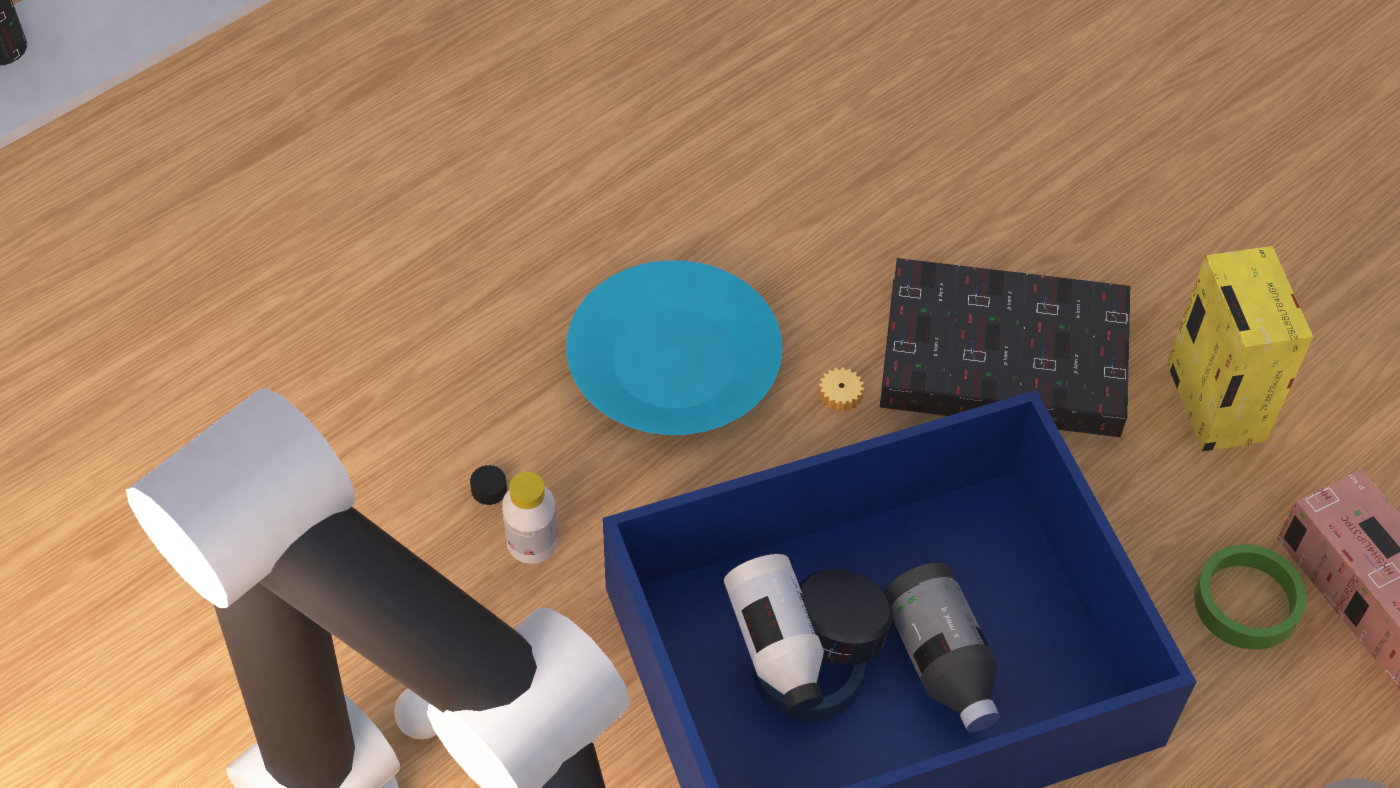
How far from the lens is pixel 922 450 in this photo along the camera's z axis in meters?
1.76

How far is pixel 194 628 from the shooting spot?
1747 millimetres

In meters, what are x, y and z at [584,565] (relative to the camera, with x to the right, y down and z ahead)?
(-0.103, 0.153, 1.790)

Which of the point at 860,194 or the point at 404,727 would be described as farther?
the point at 860,194

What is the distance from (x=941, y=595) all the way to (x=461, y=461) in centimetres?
46.3

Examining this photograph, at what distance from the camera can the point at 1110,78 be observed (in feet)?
7.03

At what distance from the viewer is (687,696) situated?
1715 millimetres

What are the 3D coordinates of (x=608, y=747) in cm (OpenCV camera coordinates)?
(-7.7, 29.8, 169.0)

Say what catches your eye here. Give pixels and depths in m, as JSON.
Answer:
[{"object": "plate", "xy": [674, 347], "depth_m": 1.924}]

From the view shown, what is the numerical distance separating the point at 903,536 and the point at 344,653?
1.658ft

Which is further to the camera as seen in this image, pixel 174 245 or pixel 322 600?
pixel 174 245

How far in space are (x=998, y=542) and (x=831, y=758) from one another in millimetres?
264

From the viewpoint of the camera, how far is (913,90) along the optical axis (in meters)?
2.13

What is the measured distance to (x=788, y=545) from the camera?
1802 millimetres

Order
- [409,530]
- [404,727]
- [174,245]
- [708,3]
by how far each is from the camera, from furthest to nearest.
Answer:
1. [708,3]
2. [174,245]
3. [409,530]
4. [404,727]

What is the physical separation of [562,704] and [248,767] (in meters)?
0.36

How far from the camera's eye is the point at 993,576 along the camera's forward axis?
1.79m

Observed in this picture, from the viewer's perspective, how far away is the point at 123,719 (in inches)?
66.81
